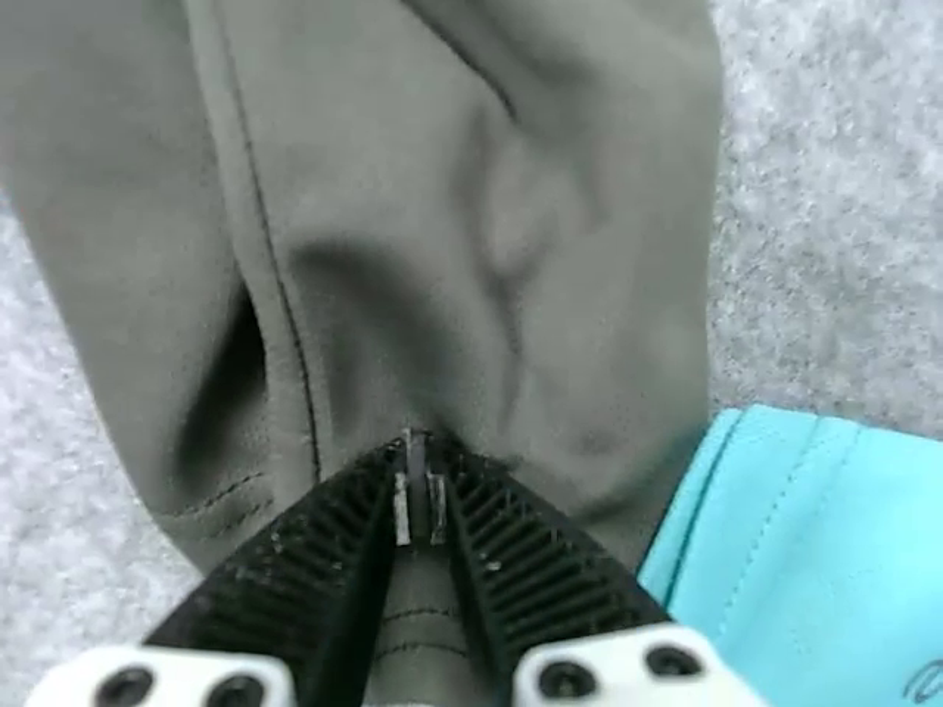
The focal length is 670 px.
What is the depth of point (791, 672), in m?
0.128
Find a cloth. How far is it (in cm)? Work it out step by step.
Location: (326, 224)
Opposite edges: (50, 284), (705, 284)
Span in pixels = 705 - 50 = 655 px
Actual span ≈ 12.9 cm
Depth = focal length × actual span / span in pixels = 670 × 12.9 / 655 = 13.2 cm
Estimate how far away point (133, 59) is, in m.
0.129
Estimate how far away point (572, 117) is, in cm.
13.3
